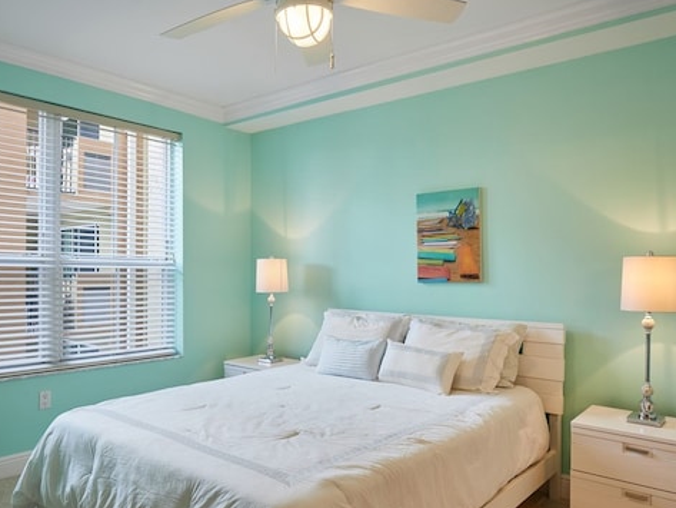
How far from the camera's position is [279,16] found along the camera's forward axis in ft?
7.06

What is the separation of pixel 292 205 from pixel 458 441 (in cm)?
276

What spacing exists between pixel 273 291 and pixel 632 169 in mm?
2495

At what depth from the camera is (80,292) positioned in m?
3.71

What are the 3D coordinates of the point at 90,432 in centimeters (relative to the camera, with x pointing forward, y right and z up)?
(214, -102, -74)

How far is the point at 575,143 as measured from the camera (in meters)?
3.19

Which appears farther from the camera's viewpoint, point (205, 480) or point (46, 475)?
point (46, 475)

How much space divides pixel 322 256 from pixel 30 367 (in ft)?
7.31

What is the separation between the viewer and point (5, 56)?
3.22 metres

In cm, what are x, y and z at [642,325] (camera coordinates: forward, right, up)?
(284, 157, -37)

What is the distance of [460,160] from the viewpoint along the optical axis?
3628 mm

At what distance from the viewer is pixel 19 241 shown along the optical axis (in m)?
3.36

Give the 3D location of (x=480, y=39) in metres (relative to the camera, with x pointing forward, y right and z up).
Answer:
(3.14, 0.81, 1.22)

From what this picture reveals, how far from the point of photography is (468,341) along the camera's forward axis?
310 centimetres

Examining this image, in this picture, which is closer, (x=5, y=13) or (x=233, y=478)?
(x=233, y=478)

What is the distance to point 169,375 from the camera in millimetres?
4140

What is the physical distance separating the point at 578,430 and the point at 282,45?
2.68 m

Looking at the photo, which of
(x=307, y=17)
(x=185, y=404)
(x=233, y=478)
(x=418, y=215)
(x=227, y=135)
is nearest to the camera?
(x=233, y=478)

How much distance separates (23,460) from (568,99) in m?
3.99

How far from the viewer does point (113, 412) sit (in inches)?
92.6

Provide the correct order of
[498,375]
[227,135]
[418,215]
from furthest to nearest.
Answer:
[227,135] → [418,215] → [498,375]

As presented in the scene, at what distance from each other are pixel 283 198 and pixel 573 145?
231cm

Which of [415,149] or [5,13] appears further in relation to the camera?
[415,149]
